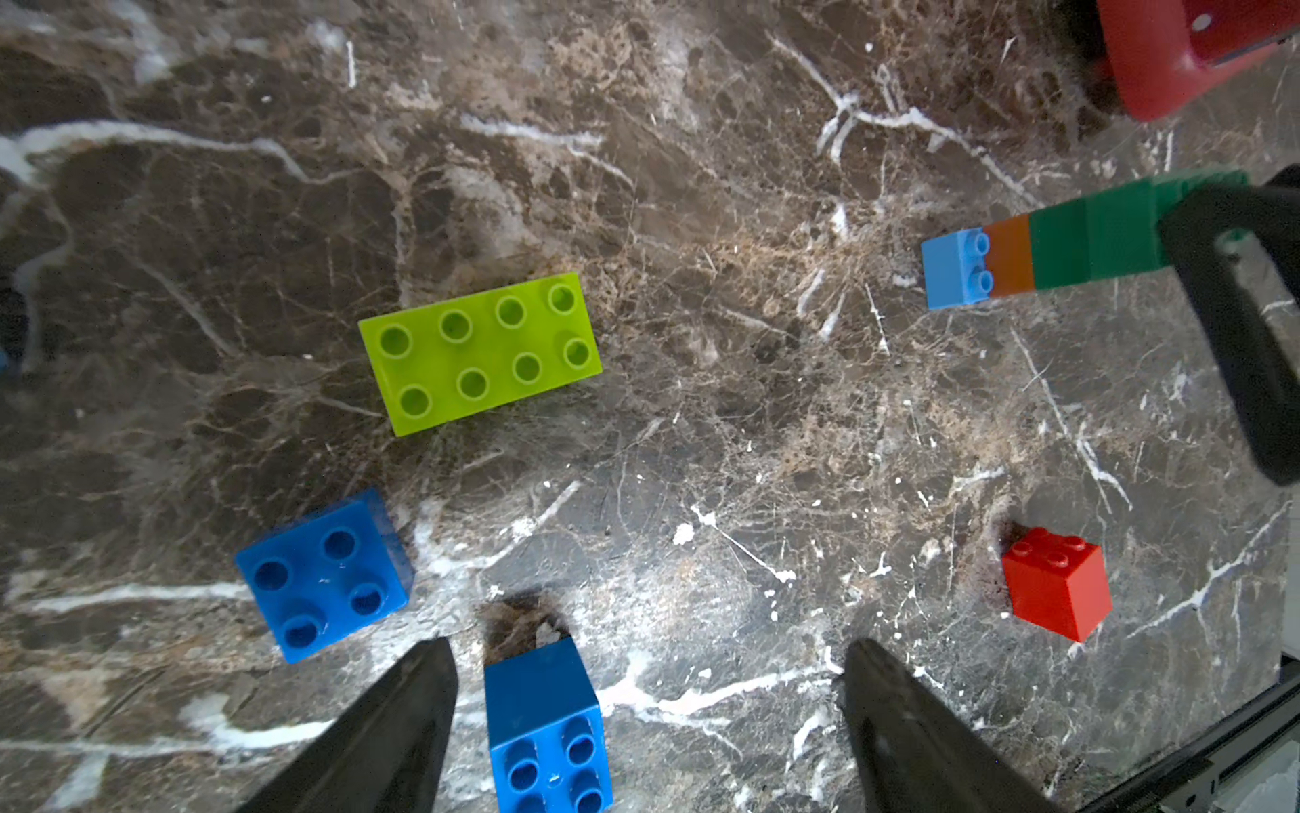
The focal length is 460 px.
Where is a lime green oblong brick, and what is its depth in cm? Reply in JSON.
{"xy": [467, 353], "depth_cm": 13.5}
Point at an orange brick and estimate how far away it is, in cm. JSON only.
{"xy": [1009, 261], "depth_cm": 20.7}
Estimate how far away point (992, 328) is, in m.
0.251
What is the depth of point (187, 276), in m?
0.125
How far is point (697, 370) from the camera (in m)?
0.185
